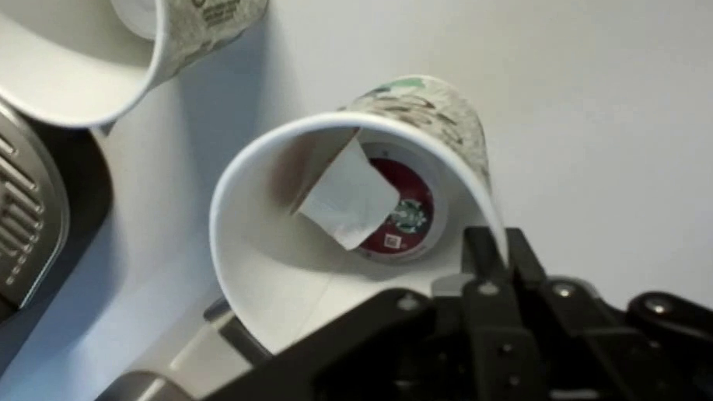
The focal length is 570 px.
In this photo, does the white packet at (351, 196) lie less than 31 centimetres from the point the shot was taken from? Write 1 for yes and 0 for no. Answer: 1
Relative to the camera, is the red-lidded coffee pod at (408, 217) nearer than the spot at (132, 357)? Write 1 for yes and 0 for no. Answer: 1
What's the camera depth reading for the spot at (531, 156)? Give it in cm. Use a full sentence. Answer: From where the picture was taken, the spot at (531, 156) is about 27.6 centimetres away.
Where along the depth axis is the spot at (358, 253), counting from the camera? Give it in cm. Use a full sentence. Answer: Measured from the camera, the spot at (358, 253) is 23.1 centimetres away.
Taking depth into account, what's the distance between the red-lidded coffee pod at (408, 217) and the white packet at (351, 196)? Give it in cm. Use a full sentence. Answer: The distance of the red-lidded coffee pod at (408, 217) from the white packet at (351, 196) is about 2.6 centimetres.
